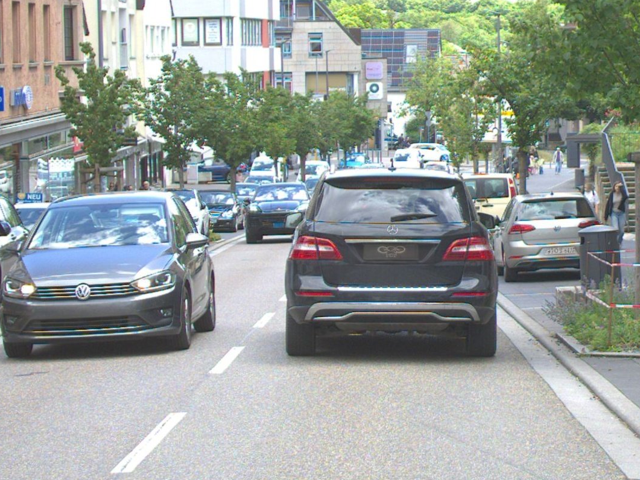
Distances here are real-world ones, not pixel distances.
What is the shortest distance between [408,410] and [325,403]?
2.36 ft

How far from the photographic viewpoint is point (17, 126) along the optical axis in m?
48.7

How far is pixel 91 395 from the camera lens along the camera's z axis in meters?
15.6

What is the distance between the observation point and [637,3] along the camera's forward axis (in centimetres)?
1973

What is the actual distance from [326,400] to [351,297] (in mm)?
2458

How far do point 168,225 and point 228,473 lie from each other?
35.7 feet

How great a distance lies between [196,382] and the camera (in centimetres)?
1652

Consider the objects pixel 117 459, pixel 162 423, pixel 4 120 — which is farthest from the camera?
pixel 4 120

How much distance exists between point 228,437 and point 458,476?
212 centimetres

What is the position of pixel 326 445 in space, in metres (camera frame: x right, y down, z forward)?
(0.04, 1.22, 12.37)

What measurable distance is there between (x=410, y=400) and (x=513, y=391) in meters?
1.12

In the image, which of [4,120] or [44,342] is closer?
[44,342]

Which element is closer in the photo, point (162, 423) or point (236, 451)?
point (236, 451)

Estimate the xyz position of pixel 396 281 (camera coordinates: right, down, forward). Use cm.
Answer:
(65, 35, 1767)

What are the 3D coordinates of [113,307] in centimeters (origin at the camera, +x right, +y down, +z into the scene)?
(-195, 63, 1964)

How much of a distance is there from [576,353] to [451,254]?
2105 mm

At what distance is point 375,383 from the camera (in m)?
16.2

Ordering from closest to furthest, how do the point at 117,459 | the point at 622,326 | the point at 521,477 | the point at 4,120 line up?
1. the point at 521,477
2. the point at 117,459
3. the point at 622,326
4. the point at 4,120

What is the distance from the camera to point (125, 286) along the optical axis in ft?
64.3

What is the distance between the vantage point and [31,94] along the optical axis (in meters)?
51.9

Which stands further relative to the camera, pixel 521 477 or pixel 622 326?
pixel 622 326

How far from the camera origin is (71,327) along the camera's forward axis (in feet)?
64.2

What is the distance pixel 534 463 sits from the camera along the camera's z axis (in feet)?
37.9
